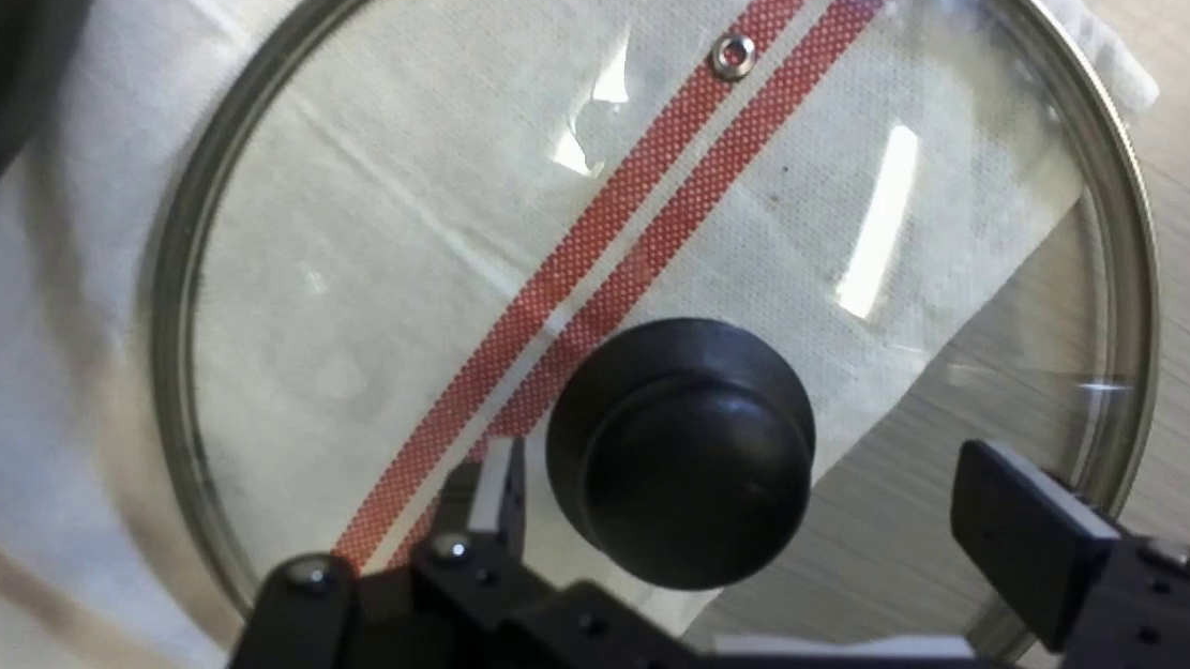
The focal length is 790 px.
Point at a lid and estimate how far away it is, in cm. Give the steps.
Pixel: (513, 172)
Opposite edges: (154, 324), (1155, 324)
Apparent size = 1155 - 154 = 1001 px
True size: about 25.6 cm
Depth = focal length * true size / apparent size = 790 * 25.6 / 1001 = 20.2 cm
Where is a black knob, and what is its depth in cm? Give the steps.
Pixel: (679, 443)
Opposite edges: (579, 369), (795, 531)
Apparent size = sqrt((795 - 579)^2 + (531 - 369)^2) = 270 px
True size: about 6.1 cm
Depth = focal length * true size / apparent size = 790 * 6.1 / 270 = 17.8 cm
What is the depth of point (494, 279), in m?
0.197
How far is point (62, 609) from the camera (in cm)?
21.8
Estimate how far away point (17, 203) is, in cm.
18.8
